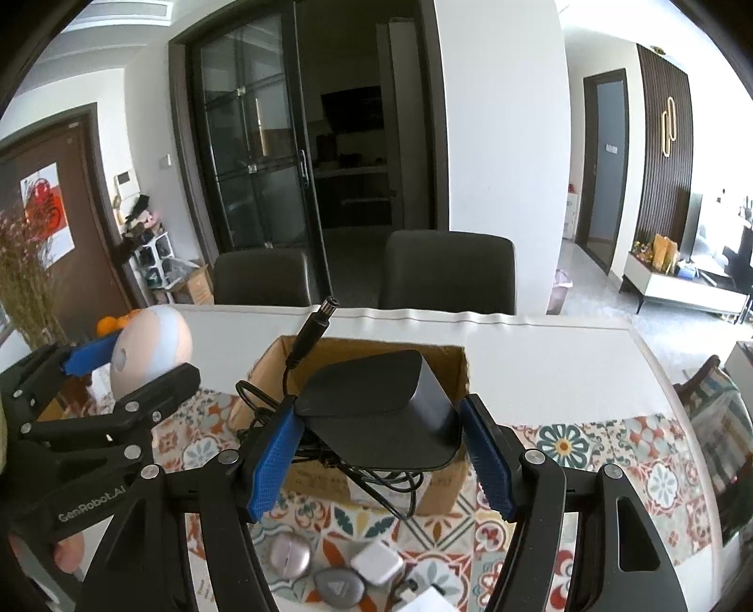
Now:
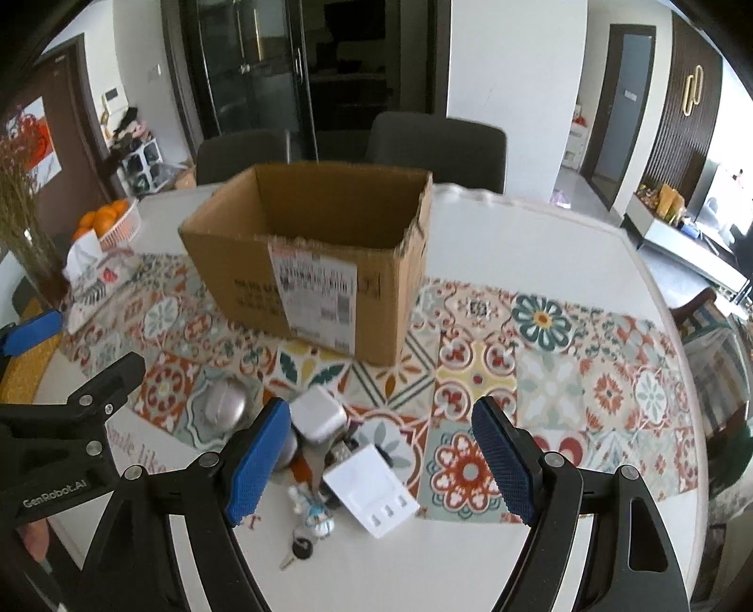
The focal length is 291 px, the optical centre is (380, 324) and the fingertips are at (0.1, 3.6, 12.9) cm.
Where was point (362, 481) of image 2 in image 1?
[423, 610]
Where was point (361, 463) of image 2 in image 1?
[424, 601]
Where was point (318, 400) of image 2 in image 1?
[379, 553]
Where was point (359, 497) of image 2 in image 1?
out of view
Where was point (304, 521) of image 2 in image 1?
out of view
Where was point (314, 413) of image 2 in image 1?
[376, 564]
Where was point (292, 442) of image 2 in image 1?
[359, 585]
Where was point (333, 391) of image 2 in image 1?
[388, 540]
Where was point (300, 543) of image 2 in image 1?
out of view
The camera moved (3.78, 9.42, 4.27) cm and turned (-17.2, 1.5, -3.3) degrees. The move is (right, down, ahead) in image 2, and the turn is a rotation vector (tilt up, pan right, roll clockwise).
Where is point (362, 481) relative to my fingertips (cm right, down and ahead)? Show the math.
In image 1: (423, 610)
Lens distortion: too large to triangulate
Estimated depth ≈ 20.9 cm
Right of the camera ≈ -1.4 cm
Down from the camera ≈ 12.6 cm
Offset = (right, down, depth) − fingertips = (-1.4, 12.6, 20.9) − (0.1, 3.6, 12.9) = (-1.5, 9.0, 8.0) cm
Between the fingers? no
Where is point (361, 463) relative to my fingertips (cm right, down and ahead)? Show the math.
In image 1: (424, 601)
Lens distortion: too large to triangulate
Estimated depth ≈ 21.3 cm
Right of the camera ≈ -1.5 cm
Down from the camera ≈ 11.1 cm
Offset = (right, down, depth) − fingertips = (-1.5, 11.1, 21.3) − (0.1, 3.6, 12.9) = (-1.6, 7.5, 8.4) cm
Between the fingers? no
